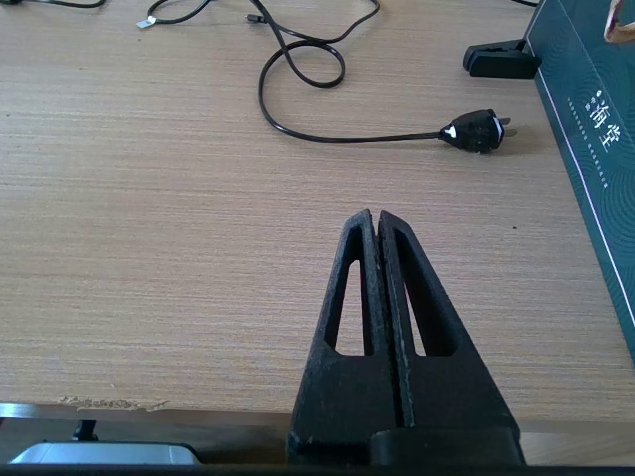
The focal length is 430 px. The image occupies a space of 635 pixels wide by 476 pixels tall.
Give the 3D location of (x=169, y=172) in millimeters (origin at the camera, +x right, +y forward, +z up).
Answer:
(-112, 330, 50)

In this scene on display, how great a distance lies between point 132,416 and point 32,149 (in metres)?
0.228

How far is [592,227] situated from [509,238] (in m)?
0.063

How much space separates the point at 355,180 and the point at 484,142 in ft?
0.351

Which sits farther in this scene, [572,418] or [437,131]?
[437,131]

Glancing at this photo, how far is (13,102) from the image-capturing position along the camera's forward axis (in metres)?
0.369

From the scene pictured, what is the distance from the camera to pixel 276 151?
340 mm

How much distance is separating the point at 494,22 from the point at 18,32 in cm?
46.4

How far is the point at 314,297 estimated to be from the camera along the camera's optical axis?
10.93 inches

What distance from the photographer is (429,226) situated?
0.307m

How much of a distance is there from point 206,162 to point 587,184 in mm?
290

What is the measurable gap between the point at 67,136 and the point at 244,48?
0.560 feet

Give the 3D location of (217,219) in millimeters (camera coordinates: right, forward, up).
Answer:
(-71, 309, 13)

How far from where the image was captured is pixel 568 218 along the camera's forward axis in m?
0.310

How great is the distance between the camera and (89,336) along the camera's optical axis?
10.52 inches

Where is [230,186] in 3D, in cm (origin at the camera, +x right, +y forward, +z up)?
(-6.5, 32.3, 3.9)

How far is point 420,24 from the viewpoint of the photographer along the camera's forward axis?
16.57 inches

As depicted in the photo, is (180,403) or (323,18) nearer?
(180,403)

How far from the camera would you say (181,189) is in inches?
12.69

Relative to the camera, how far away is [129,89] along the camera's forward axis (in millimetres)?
375

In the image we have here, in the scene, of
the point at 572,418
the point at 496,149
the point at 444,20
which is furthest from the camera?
the point at 444,20

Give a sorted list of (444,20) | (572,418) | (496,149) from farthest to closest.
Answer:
(444,20)
(496,149)
(572,418)
